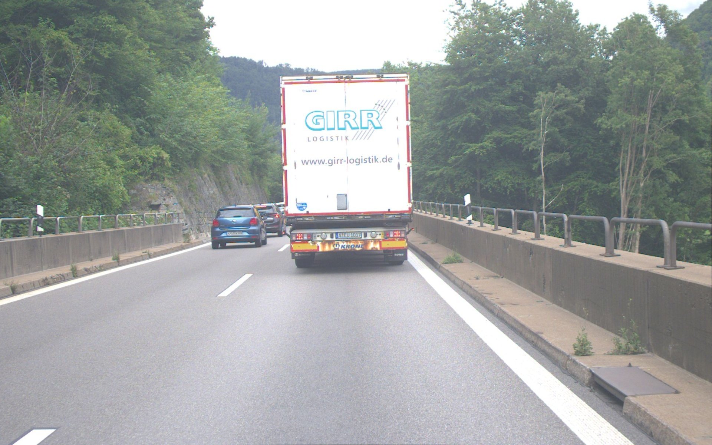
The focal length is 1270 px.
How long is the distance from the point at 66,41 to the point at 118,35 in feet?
7.78

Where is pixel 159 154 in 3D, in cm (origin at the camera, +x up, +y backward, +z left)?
(276, -5538, 848)

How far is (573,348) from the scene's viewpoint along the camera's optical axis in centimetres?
1167

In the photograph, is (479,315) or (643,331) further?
(479,315)

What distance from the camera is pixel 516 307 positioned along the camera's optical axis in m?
15.8

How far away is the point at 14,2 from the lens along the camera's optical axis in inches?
2066

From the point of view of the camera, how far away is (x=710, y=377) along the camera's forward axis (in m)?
9.21

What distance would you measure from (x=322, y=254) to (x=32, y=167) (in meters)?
17.2

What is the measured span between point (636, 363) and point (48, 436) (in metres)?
4.84

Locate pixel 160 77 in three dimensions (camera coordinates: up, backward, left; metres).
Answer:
(6.52, -59.50, 9.07)

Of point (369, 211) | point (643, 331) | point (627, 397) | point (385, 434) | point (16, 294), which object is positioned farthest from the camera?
point (369, 211)

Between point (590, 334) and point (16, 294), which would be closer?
point (590, 334)

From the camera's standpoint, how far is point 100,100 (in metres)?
52.5

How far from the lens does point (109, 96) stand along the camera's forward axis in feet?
182

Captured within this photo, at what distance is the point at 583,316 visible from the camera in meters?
14.2

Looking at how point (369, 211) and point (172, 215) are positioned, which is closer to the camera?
point (369, 211)

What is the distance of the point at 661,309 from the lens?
34.5 ft

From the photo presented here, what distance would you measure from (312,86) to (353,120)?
1.03 m

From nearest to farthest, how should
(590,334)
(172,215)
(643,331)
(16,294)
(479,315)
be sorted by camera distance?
(643,331)
(590,334)
(479,315)
(16,294)
(172,215)

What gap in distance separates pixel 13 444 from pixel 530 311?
8.26 meters

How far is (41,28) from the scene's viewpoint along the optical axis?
169 feet

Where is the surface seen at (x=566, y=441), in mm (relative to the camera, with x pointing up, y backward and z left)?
(-1388, -7927, -1331)

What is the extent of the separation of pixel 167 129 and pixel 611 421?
161 feet
